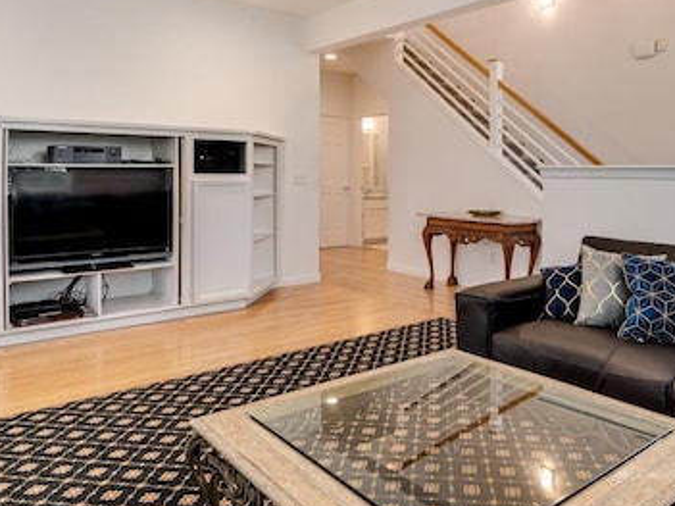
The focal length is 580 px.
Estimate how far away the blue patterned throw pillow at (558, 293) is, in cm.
298.4
